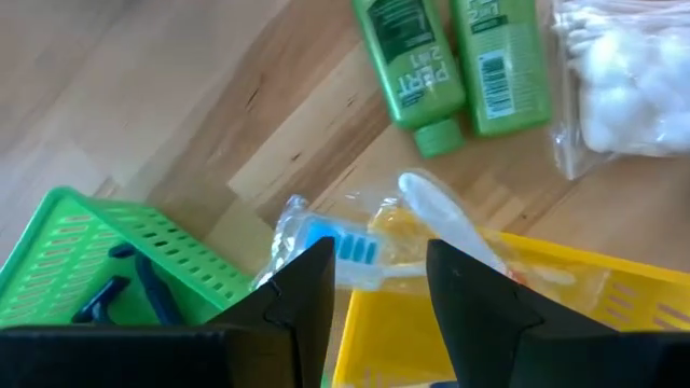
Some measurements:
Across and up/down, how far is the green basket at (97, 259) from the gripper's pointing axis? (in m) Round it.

0.15 metres left, then 0.05 metres down.

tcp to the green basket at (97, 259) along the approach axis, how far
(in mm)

About 79 millimetres.

